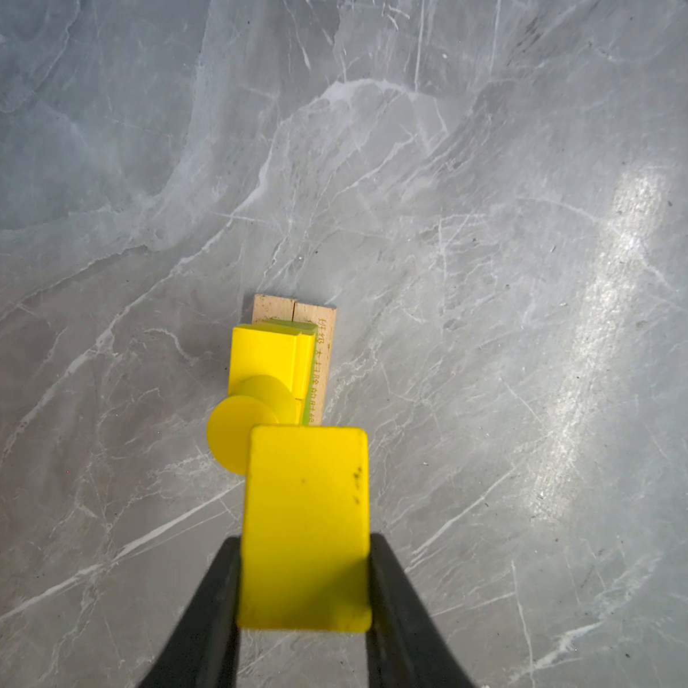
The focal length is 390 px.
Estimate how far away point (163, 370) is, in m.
0.264
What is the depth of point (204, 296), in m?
0.252
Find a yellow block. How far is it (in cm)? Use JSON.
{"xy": [304, 526], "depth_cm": 8.6}
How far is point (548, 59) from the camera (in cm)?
20.2
